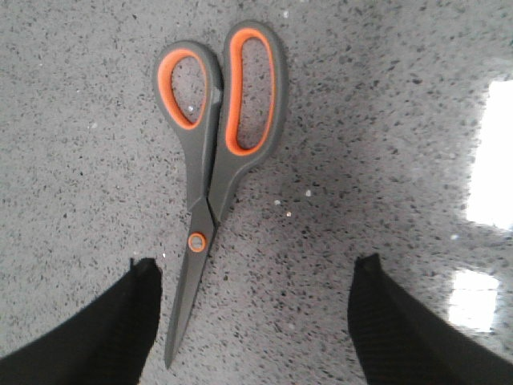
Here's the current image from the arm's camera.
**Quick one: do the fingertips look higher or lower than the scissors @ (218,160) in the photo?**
lower

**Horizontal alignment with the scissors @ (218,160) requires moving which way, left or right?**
left

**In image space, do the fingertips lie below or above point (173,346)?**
above

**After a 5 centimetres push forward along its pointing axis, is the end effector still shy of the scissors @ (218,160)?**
yep

